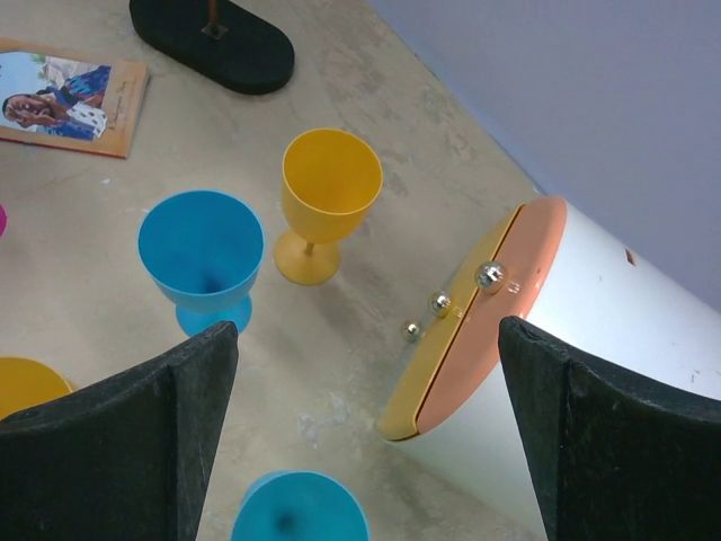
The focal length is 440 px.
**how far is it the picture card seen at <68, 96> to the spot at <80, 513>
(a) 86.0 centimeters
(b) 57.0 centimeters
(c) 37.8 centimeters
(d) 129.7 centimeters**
b

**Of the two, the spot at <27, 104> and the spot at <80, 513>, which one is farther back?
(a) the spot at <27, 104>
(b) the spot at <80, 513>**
a

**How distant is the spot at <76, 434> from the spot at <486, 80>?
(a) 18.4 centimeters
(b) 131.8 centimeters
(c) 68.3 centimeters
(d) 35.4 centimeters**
c

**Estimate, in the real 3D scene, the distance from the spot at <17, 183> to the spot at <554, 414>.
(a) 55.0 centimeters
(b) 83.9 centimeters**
a

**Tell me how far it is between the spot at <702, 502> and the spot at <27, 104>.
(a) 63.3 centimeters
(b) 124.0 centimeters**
a

